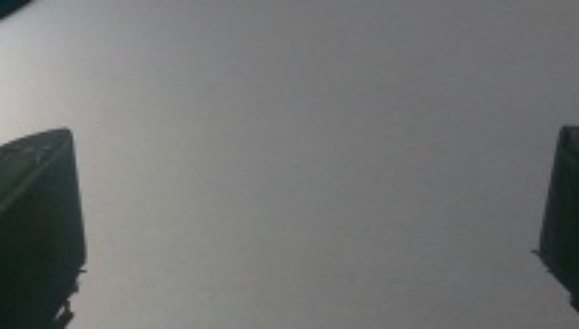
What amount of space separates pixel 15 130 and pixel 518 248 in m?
0.171

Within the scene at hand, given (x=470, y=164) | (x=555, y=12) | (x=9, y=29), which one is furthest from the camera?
(x=9, y=29)

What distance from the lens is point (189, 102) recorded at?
21.2 cm

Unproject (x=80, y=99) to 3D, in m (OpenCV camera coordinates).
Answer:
(-0.076, -0.023, 0.219)

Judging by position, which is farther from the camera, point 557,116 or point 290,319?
point 557,116

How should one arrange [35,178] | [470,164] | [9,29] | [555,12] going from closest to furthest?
[35,178] < [470,164] < [555,12] < [9,29]

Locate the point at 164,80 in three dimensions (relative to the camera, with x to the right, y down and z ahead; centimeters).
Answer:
(-4.5, -3.0, 22.0)

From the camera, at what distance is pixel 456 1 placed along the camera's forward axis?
0.225 m

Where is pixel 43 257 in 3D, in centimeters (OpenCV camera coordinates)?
(-3.4, 1.3, 8.3)

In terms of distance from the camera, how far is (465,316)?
160mm

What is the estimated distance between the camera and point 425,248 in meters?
0.172

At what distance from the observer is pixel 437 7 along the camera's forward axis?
224 millimetres

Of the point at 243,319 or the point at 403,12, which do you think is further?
the point at 403,12

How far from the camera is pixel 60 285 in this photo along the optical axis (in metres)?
0.088

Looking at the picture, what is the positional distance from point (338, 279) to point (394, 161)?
42 millimetres

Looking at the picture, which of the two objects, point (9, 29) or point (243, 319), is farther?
point (9, 29)

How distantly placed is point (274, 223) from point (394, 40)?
0.269 ft

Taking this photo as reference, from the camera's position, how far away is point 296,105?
206mm

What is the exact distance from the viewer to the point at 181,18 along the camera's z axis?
0.238 metres

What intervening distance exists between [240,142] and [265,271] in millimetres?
47

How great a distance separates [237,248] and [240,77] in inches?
2.65

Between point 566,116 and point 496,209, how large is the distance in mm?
41

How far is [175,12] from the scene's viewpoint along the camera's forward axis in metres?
0.239
